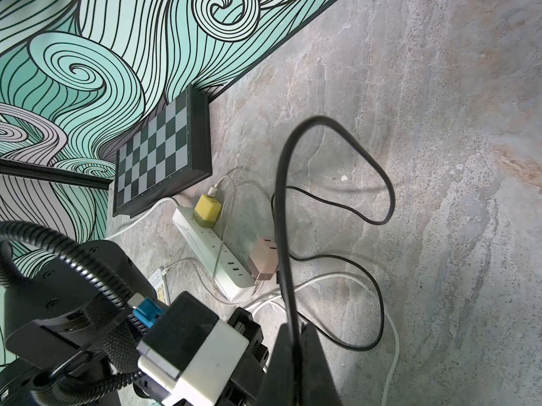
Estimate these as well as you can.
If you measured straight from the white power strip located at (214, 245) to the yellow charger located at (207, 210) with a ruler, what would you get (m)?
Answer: Looks like 0.063m.
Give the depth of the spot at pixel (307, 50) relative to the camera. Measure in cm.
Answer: That's 35.7cm.
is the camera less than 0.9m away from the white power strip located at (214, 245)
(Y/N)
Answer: Y
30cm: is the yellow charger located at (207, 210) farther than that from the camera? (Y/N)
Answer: Y
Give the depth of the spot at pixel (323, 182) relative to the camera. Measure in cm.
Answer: 31.4cm, roughly.
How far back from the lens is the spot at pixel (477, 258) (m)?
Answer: Around 0.201m.
